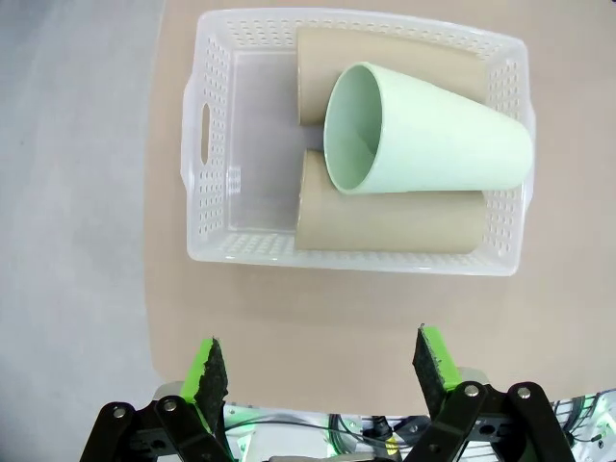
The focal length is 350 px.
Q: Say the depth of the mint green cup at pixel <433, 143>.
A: 0.19 m
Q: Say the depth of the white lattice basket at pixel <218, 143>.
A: 0.31 m
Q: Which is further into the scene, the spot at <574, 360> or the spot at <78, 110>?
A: The spot at <78, 110>
